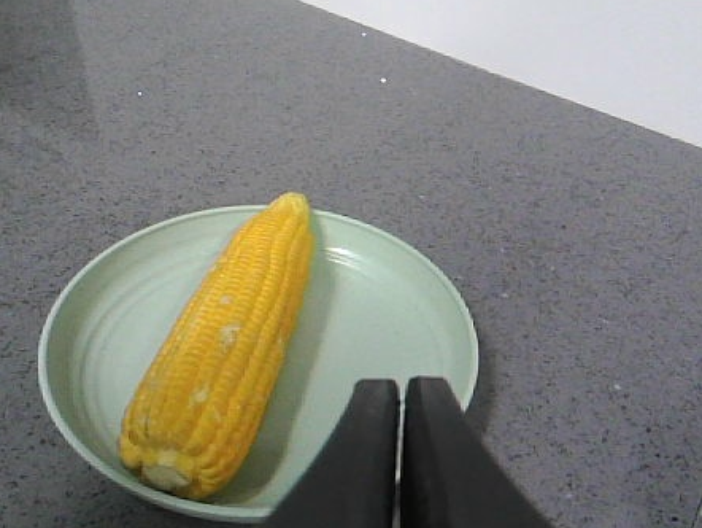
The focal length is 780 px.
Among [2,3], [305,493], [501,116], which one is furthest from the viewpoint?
[2,3]

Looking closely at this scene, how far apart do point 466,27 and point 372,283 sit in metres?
0.36

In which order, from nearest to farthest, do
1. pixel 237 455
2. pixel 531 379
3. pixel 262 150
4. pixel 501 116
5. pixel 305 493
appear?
1. pixel 305 493
2. pixel 237 455
3. pixel 531 379
4. pixel 262 150
5. pixel 501 116

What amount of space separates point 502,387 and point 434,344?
0.04 meters

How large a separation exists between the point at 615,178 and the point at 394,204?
15.8 cm

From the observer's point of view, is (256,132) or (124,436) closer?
(124,436)

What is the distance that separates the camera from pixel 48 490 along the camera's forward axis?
30.8 centimetres

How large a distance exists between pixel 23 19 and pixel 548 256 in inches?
18.94

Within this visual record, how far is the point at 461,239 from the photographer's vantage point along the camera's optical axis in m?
0.45

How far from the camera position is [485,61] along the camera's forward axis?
26.47 inches

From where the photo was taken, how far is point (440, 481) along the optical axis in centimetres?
8.7

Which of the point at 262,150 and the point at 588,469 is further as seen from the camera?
the point at 262,150

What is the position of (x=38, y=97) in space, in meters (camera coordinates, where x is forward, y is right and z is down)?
(0.560, -0.215, -0.116)

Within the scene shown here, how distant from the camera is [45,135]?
520mm

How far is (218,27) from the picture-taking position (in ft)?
2.25

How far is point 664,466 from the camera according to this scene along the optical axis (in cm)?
33.5

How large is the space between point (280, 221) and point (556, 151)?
9.58 inches

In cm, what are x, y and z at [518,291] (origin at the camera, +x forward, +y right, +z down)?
(41.6, 9.0, 1.5)

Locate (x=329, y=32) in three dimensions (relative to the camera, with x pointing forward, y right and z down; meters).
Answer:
(0.694, -0.019, -0.205)

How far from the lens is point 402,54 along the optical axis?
0.66m

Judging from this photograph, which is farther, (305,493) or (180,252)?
(180,252)

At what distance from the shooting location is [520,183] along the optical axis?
50.8 centimetres
